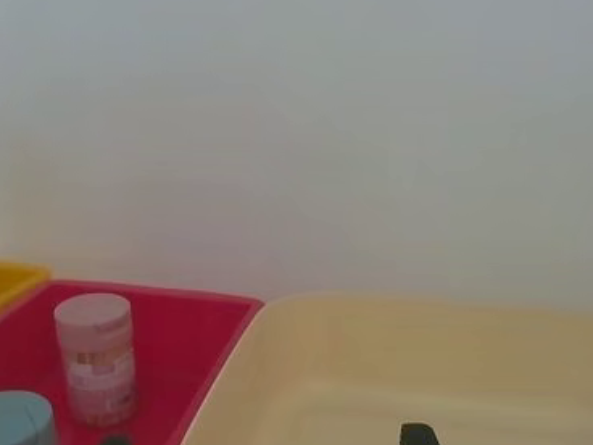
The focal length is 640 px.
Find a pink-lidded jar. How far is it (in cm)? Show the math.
Location: (92, 321)
Opposite edges: (89, 293), (110, 424)
Size in the image = sqrt((110 - 89)^2 + (424 - 293)^2) = 133 px
True size: about 8.9 cm
Depth = focal length * true size / size in the image = 640 * 8.9 / 133 = 42.8 cm
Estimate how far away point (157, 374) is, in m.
0.487
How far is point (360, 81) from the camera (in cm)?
45.0
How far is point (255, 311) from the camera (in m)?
0.442
